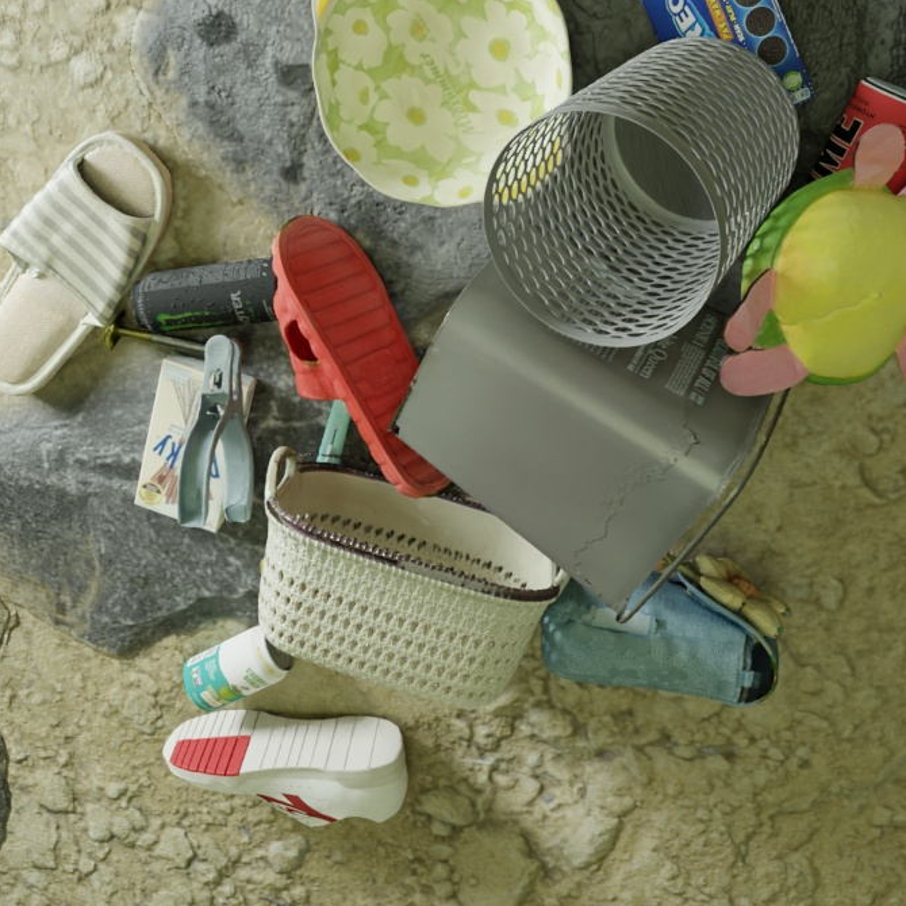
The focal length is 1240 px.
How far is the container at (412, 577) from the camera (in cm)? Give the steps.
Edge pixels: (263, 493), (564, 585)
True span parallel to the image plane: about 25.3 cm
Apparent span = sqrt((564 - 263)^2 + (585 - 493)^2) = 315 px
Distance = focal length * true span / apparent span = 1240 * 25.3 / 315 = 99.6 cm
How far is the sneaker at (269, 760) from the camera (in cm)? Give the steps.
Edge pixels: (164, 760), (408, 773)
True span parallel to the image plane: about 23.3 cm
Apparent span = sqrt((408 - 164)^2 + (773 - 760)^2) = 244 px
Distance = focal length * true span / apparent span = 1240 * 23.3 / 244 = 118.4 cm
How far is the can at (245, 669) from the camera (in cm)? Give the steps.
Edge pixels: (190, 700), (286, 654)
True span parallel to the image plane: about 10.1 cm
Apparent span = sqrt((286 - 190)^2 + (700 - 654)^2) = 106 px
Distance = focal length * true span / apparent span = 1240 * 10.1 / 106 = 118.2 cm
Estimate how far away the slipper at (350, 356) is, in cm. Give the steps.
Edge pixels: (312, 215), (396, 490)
True span parallel to the image plane: about 22.8 cm
Apparent span = sqrt((396 - 312)^2 + (490 - 215)^2) = 288 px
Distance = focal length * true span / apparent span = 1240 * 22.8 / 288 = 98.2 cm
